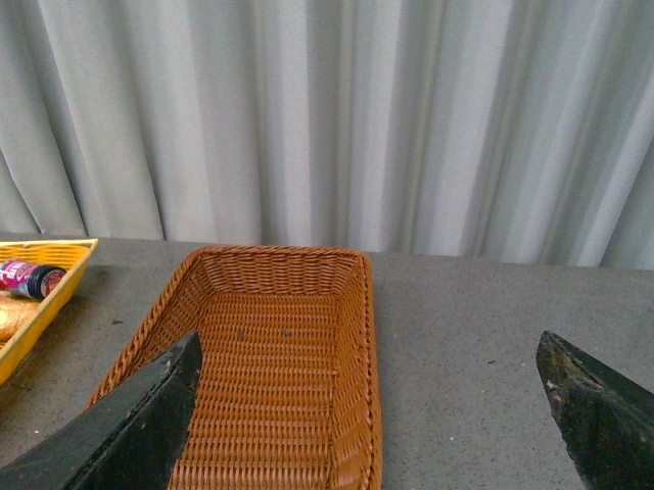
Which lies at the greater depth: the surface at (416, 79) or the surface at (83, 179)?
The surface at (83, 179)
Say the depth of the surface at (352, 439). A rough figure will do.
~35 cm
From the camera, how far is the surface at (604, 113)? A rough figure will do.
~58 cm
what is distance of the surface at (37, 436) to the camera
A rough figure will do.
~39 cm
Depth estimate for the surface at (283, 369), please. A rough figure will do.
~44 cm
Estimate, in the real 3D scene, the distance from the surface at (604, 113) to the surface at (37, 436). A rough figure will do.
~80 cm
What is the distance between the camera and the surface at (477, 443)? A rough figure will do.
~38 cm
